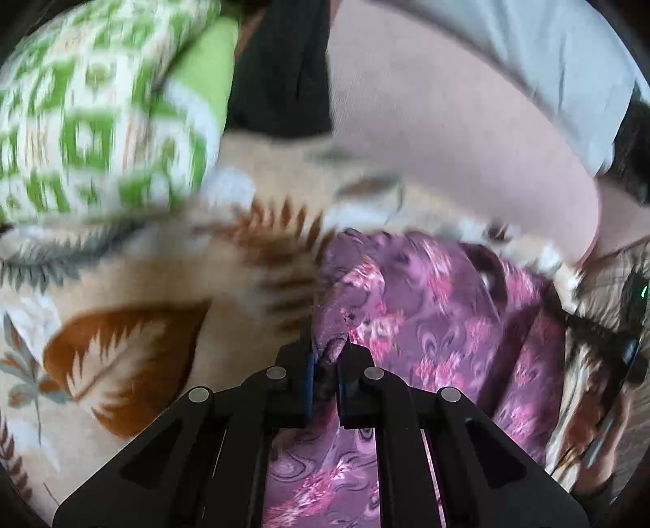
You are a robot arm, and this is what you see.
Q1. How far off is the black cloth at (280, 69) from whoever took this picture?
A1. 0.17 m

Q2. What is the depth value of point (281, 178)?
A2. 0.22 m

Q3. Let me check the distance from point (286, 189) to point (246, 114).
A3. 0.08 m

